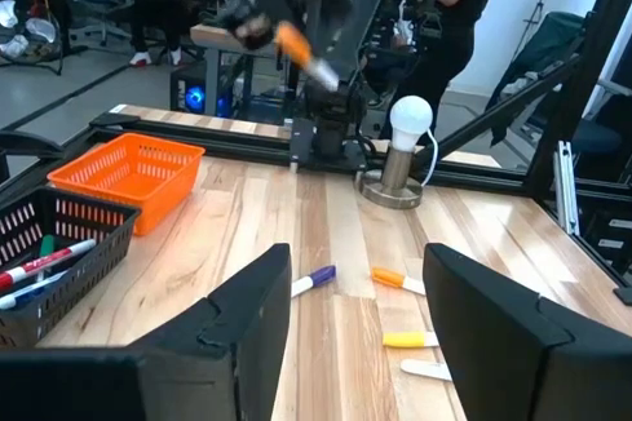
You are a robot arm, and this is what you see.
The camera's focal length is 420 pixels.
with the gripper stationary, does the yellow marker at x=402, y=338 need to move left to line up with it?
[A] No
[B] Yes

[B]

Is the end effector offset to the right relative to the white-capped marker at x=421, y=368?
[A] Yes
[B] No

[B]

